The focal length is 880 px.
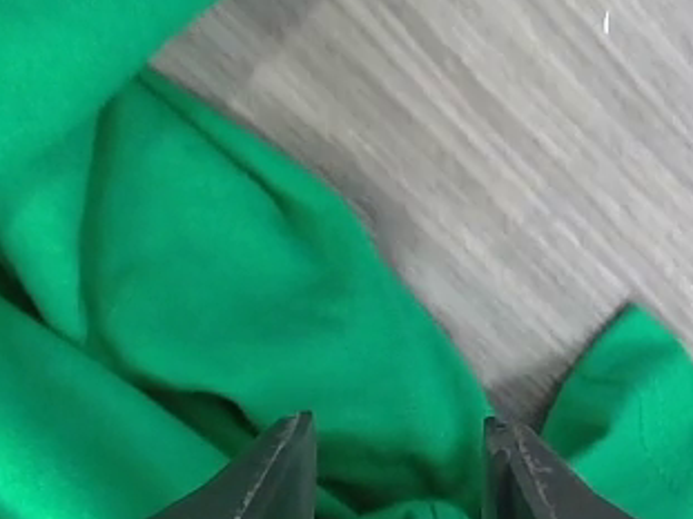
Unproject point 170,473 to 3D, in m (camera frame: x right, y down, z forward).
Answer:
(-0.033, 0.040, 0.164)

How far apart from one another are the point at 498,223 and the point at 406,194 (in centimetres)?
2.2

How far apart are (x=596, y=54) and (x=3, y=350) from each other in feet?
0.443

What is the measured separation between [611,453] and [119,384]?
111 millimetres

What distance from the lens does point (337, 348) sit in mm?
179

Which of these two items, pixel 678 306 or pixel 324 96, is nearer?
pixel 324 96

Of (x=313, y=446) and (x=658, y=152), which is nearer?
(x=313, y=446)

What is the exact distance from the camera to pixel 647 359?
204mm

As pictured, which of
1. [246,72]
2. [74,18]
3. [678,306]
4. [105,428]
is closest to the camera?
[74,18]

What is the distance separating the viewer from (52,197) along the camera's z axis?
0.158 metres

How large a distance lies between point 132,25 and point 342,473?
105 millimetres

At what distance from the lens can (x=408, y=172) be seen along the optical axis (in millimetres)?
194

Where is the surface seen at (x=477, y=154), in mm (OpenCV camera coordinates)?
(29, -23, 195)

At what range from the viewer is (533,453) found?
0.121 m

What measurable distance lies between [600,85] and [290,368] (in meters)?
0.093

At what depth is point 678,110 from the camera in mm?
197

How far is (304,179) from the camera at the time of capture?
185 millimetres

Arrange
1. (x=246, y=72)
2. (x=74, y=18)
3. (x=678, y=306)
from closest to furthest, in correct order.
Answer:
(x=74, y=18) → (x=246, y=72) → (x=678, y=306)

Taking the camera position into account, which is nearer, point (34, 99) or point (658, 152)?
point (34, 99)

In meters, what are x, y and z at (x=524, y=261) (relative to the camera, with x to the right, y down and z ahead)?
(0.042, 0.001, 0.202)

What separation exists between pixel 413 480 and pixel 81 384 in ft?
0.250

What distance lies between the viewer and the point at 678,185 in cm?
20.2

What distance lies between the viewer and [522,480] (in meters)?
0.111
